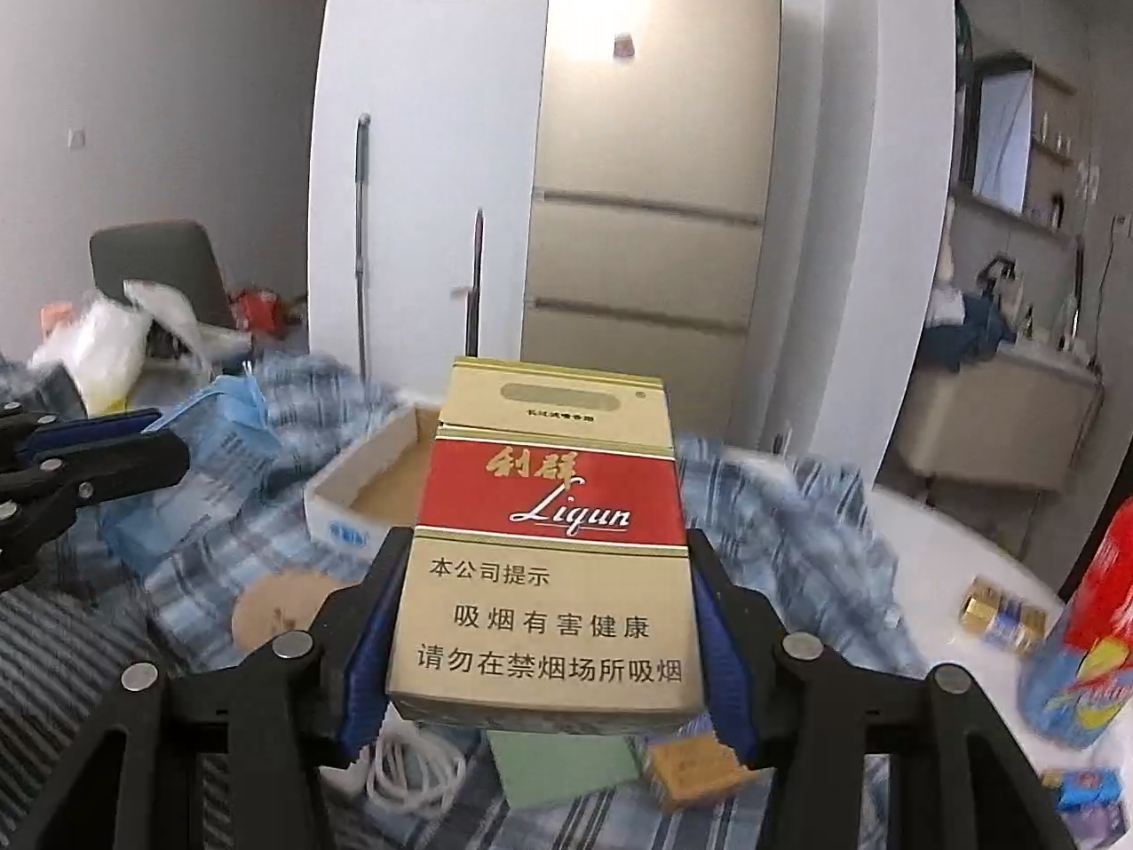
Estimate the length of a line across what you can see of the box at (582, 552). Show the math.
Real size: about 5.4 cm
Edges: (414, 537), (689, 563)
Size in pixels = sqrt((689 - 414)^2 + (563 - 537)^2) = 276 px
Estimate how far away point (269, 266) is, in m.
3.254
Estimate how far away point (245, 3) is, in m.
2.277
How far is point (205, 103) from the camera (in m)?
2.318
